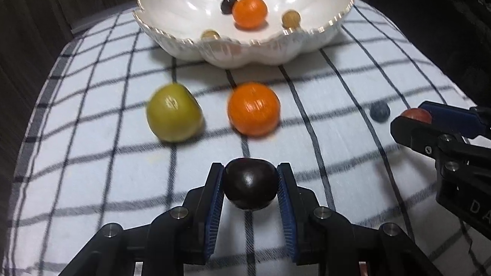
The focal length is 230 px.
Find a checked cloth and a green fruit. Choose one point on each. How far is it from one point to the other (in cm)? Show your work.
Checked cloth: at (92, 165), depth ≈ 17.6 cm
Green fruit: at (174, 115), depth ≈ 17.1 cm
Offset across the image ≈ 10.0 cm
Depth offset = 17.6 − 17.1 = 0.5 cm
Straight-line distance = √(offset across the image² + depth offset²) = √(10.0² + 0.5²) = 10.0 cm
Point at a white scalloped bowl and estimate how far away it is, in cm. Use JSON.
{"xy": [182, 6], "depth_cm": 32.6}
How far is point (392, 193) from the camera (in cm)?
15.4
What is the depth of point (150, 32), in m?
0.20
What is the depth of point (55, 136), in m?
0.19
